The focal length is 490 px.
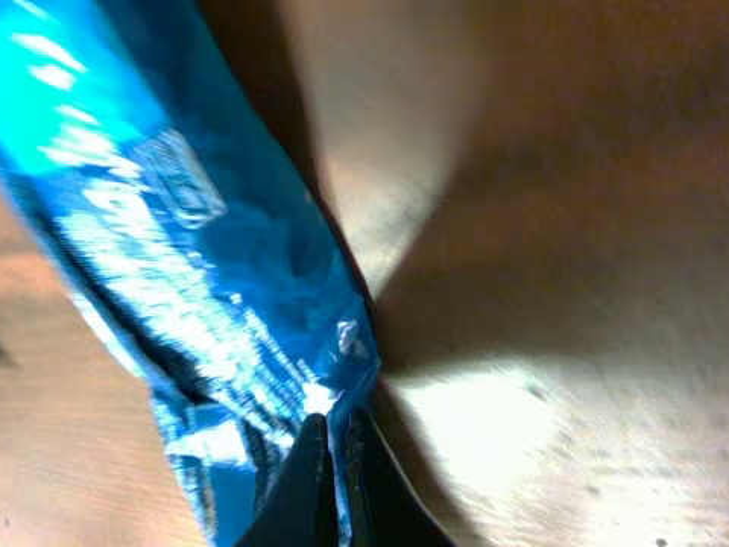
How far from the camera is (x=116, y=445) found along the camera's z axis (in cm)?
17.1

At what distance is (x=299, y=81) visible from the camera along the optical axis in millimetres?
77

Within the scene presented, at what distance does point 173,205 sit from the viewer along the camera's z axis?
0.290 ft

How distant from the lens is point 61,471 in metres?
0.205

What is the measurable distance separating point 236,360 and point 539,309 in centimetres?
6.3

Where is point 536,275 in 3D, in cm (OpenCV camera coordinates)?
(2.7, 0.0, 8.1)

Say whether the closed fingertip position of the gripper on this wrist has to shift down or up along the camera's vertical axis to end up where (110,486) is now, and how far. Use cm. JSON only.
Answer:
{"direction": "down", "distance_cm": 5.3}

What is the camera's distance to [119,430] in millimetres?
164

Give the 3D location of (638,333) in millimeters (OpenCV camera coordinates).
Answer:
(42, 9, 79)

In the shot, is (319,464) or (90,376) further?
(90,376)

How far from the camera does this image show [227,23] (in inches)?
3.03

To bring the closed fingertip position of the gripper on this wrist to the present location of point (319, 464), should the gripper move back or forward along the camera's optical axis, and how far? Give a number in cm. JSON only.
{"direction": "back", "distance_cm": 2.3}

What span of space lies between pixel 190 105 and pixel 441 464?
0.090 meters

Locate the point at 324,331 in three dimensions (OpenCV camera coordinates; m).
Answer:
(-0.008, 0.011, 0.096)

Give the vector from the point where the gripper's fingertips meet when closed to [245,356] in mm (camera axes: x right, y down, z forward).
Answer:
(-18, -17, 11)

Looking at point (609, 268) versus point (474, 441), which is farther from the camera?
point (474, 441)

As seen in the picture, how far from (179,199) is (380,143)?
38 millimetres

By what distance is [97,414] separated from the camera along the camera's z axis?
0.164 meters

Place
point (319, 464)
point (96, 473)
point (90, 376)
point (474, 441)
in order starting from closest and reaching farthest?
point (319, 464) < point (474, 441) < point (90, 376) < point (96, 473)

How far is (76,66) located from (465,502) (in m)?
0.118

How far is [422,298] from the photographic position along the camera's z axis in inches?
3.56

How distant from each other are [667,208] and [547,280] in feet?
0.062

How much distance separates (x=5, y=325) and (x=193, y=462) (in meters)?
0.089

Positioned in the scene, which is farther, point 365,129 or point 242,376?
point 242,376

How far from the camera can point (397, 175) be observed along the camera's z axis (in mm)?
80

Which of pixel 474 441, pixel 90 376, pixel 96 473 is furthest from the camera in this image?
pixel 96 473

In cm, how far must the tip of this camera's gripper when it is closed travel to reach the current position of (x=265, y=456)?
3.2
